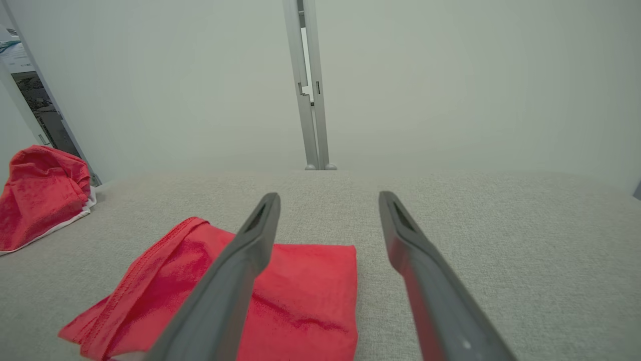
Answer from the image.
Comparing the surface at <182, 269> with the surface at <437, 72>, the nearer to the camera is the surface at <182, 269>.
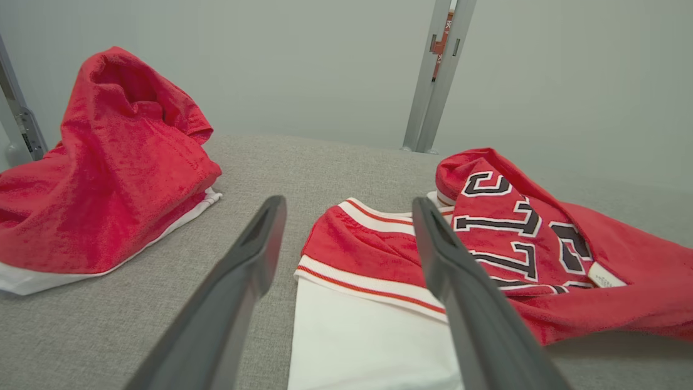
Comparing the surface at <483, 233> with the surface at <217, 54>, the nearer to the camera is the surface at <483, 233>.
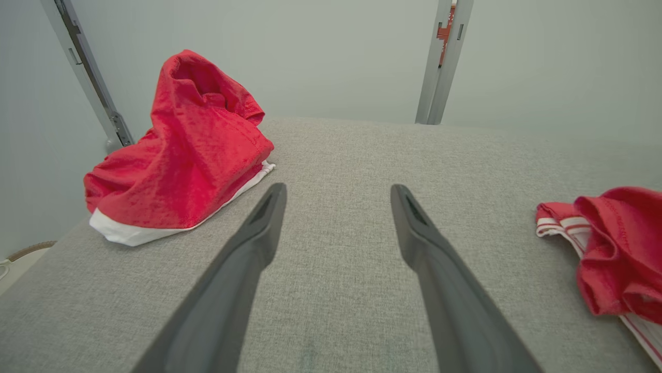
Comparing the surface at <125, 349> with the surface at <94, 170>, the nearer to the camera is the surface at <125, 349>.
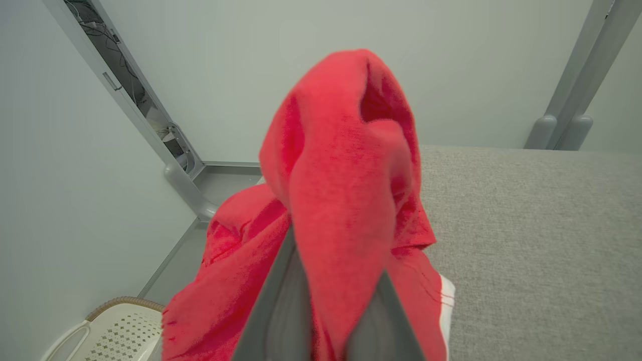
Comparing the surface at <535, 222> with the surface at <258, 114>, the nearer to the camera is the surface at <535, 222>.
